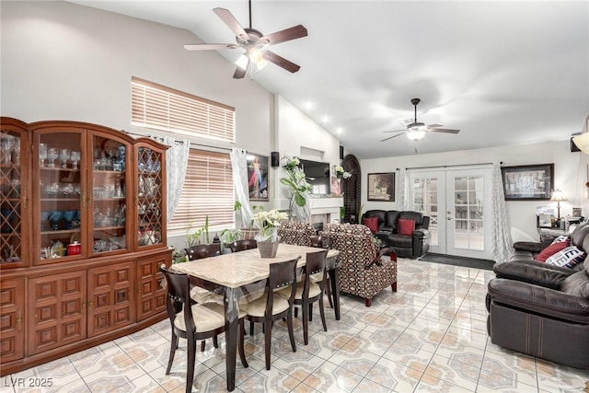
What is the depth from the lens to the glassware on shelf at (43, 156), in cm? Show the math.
Opposite edges: (43, 143), (43, 166)
Actual span parallel to the image plane: about 21.7 cm
Span in the image = 166 - 143 = 23 px
Focal length: about 280 px
Depth = focal length * actual span / span in the image = 280 * 21.7 / 23 = 264.2 cm
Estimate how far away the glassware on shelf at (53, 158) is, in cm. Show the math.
Opposite edges: (52, 147), (52, 167)
Actual span parallel to the image plane: about 19.3 cm
Span in the image = 167 - 147 = 20 px
Depth = focal length * actual span / span in the image = 280 * 19.3 / 20 = 270.2 cm
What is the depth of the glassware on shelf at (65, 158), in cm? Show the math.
Opposite edges: (65, 148), (63, 168)
Actual span parallel to the image plane: about 19.0 cm
Span in the image = sqrt((65 - 63)^2 + (168 - 148)^2) = 20 px
Depth = focal length * actual span / span in the image = 280 * 19.0 / 20 = 266.0 cm
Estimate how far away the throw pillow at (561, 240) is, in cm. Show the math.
Opposite edges: (551, 243), (569, 240)
Actual span parallel to the image plane: about 28.0 cm
Span in the image = sqrt((569 - 551)^2 + (243 - 240)^2) = 18 px
Depth = focal length * actual span / span in the image = 280 * 28.0 / 18 = 435.6 cm
